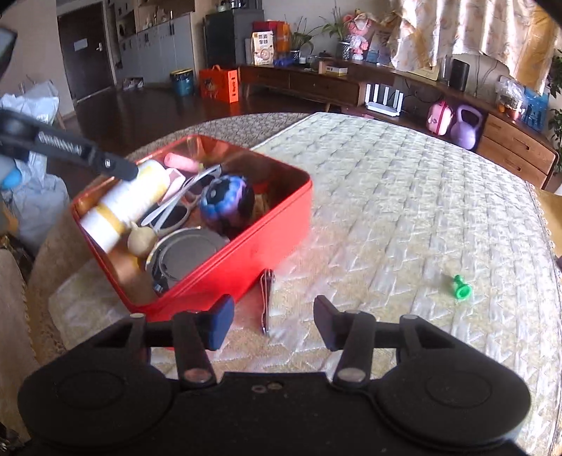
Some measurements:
Question: From the camera's point of view, is the point at (209, 35) more than 4ft away? (yes/no)
Answer: yes

Question: Tell me how far into the scene the point at (58, 205) sits, measured from the camera. No need to be exact.
Answer: ~2ft

Question: Is the gap between the camera and the point at (212, 48) smaller than 5ft? (yes/no)
Answer: no

Question: At what distance from the camera does the point at (320, 97) appear? No need to be exact.
Answer: ~5ft

Question: The point at (368, 106) — depth? No need to be exact.
Answer: ~5ft

